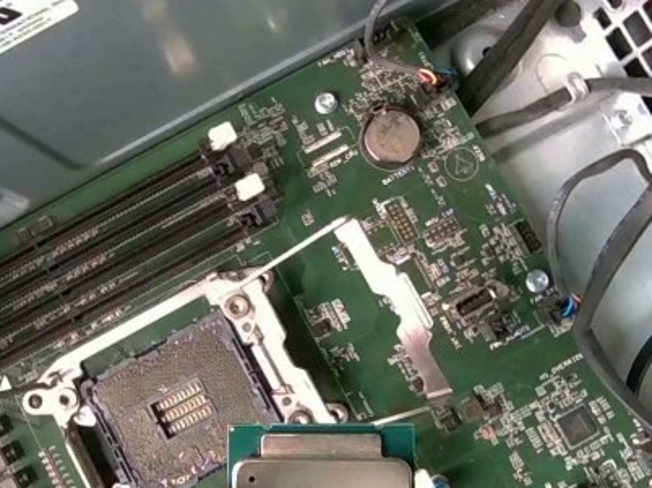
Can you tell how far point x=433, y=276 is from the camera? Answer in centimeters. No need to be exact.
Depth: 24 centimeters.
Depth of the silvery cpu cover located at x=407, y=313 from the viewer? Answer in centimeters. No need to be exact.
The camera is 24 centimeters from the silvery cpu cover located at x=407, y=313.
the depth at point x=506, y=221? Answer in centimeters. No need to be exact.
24 centimeters.
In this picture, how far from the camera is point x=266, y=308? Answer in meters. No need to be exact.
Estimated at 0.22 meters.
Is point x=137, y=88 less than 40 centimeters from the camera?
Yep
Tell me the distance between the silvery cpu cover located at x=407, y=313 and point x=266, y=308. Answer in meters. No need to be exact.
Somewhere around 0.05 meters.
